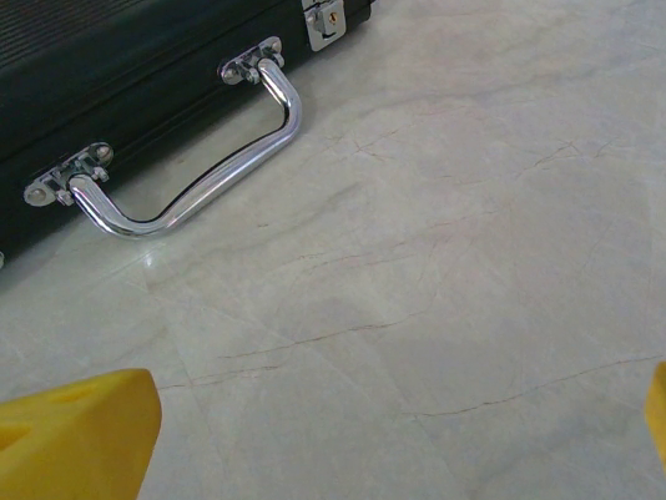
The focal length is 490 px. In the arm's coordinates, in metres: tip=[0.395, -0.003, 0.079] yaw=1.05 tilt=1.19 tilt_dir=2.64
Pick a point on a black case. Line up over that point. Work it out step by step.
Black case: pixel (129, 1)
Spot straight below the gripper: (411, 483)
Gap right in the image: about -0.115 m
Gap up in the image: about 0.169 m
Image right, in the arm's axes = (cos(yaw), sin(yaw)) = (cos(1.05), sin(1.05)) = (0.498, 0.867)
Image up, in the arm's axes = (-sin(yaw), cos(yaw)) = (-0.867, 0.498)
Move = gap right * image right + gap up * image up = -0.115 * (0.498, 0.867) + 0.169 * (-0.867, 0.498) = (-0.204, -0.016) m
Goal = tip + move = (0.395, -0.003) + (-0.204, -0.016) = (0.191, -0.019) m
Distance to move = sqrt((-0.204)^2 + (-0.016)^2) = 0.205 m
Lined up to begin with (within 0.02 m)? 0.205 >= 0.02, so no
